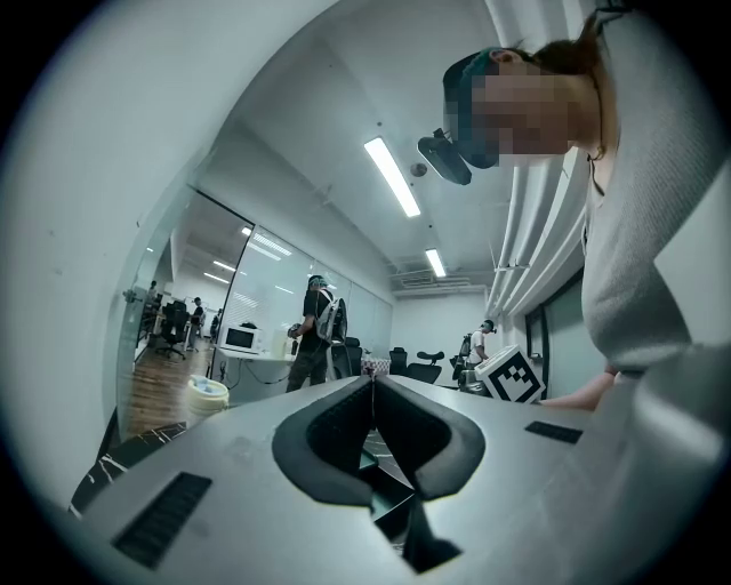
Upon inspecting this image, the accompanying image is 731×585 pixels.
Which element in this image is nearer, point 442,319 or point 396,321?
point 442,319

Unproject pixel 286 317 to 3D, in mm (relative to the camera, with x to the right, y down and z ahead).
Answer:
(-1191, 356, 2331)

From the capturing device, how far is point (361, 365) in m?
3.235

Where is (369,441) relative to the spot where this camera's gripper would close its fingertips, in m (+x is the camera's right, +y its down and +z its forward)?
(-0.007, 0.432, 0.349)

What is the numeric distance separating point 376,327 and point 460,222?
3.038 m

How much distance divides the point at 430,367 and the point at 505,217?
279.8 centimetres

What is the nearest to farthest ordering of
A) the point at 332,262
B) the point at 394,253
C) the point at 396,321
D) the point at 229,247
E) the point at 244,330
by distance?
the point at 244,330
the point at 229,247
the point at 332,262
the point at 394,253
the point at 396,321

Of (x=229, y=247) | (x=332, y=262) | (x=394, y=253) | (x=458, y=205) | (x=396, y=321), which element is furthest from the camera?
(x=396, y=321)

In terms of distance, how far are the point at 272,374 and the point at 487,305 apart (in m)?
3.976

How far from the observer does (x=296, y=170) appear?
225.1 cm

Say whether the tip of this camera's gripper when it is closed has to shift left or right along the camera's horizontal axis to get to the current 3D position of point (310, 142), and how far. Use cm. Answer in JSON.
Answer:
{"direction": "left", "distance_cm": 78.7}

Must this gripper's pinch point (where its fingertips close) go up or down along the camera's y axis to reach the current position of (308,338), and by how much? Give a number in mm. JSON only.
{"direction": "down", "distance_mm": 400}

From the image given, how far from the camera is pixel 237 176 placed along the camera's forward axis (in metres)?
1.659

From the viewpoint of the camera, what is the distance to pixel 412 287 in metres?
4.906

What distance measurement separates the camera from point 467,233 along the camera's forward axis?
10.067ft

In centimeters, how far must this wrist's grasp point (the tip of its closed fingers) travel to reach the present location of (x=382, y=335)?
458.1

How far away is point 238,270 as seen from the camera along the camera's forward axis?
1796mm

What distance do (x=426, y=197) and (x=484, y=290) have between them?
9.630 ft

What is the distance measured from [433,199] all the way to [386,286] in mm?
2800

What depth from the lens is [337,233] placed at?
3316mm

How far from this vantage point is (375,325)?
4.309m

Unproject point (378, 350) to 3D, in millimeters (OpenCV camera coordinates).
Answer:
(245, 1510, 4370)

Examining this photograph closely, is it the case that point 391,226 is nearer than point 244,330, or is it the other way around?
point 244,330

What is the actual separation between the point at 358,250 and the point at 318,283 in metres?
2.271

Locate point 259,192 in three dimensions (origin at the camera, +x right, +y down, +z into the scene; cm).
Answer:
(-151.2, -138.3, 196.8)

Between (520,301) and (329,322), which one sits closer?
(329,322)

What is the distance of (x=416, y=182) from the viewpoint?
2.269m
